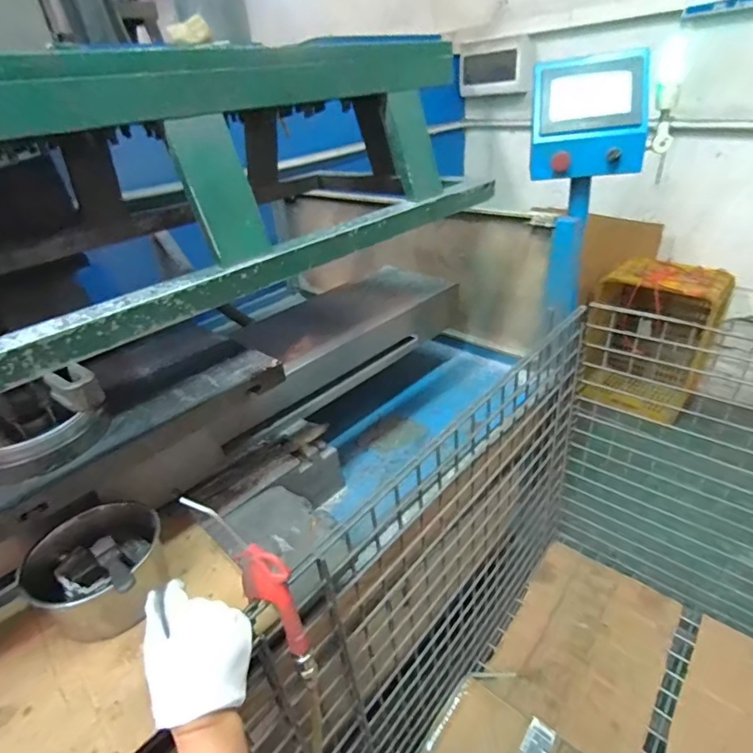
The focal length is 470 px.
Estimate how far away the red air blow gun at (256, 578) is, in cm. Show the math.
Endpoints: (180, 497), (311, 686)
Real size ≈ 24.4 cm
Size in the image = sqrt((311 - 180)^2 + (686 - 497)^2) = 230 px
Distance from the camera = focal length * real size / size in the image = 470 * 24.4 / 230 = 49.9 cm
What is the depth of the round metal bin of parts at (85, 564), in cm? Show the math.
Endpoints: (18, 573), (169, 574)
Real size ≈ 19.4 cm
Size in the image = sqrt((169 - 18)^2 + (574 - 573)^2) = 151 px
Distance from the camera = focal length * real size / size in the image = 470 * 19.4 / 151 = 60.4 cm
